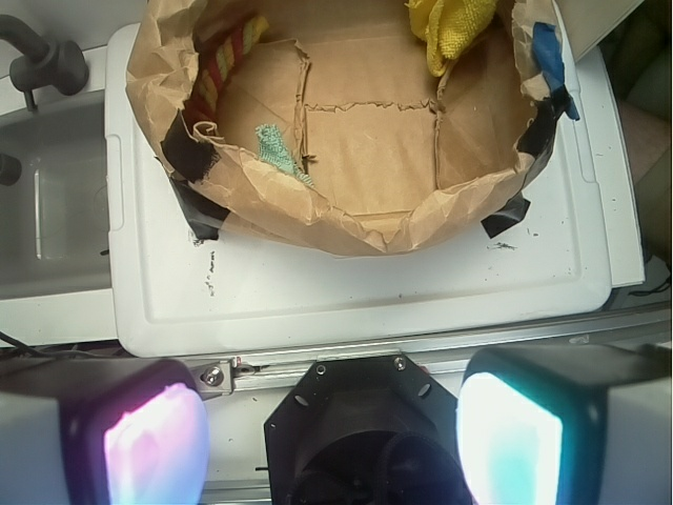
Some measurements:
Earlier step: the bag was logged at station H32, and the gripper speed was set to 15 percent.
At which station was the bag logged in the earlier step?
The bag was logged at station H32.
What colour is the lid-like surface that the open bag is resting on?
The surface under the bag is white.
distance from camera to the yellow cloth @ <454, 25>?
Roughly 229 mm from the viewpoint.
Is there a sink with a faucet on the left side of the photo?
Yes, there is.
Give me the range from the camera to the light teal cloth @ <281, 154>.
I'd say 223 mm.
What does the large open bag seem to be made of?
Brown paper
